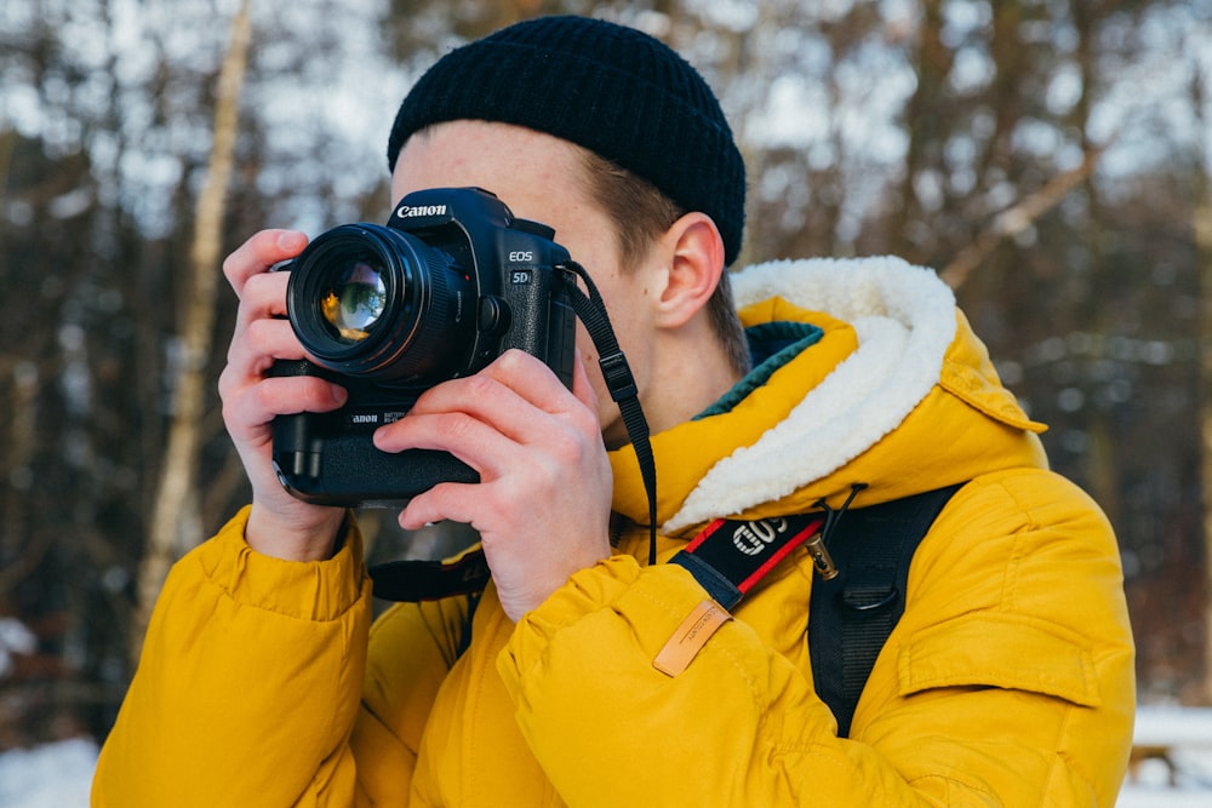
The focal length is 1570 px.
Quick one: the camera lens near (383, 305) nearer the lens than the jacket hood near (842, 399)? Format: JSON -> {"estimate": true}
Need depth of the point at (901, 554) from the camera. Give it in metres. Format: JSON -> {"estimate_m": 0.833}
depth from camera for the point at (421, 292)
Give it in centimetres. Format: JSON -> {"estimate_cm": 75.2}
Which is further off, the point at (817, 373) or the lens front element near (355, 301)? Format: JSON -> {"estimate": "point at (817, 373)"}
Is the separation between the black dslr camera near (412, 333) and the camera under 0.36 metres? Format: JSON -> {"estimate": false}
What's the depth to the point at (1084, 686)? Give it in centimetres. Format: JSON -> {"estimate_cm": 74.4}
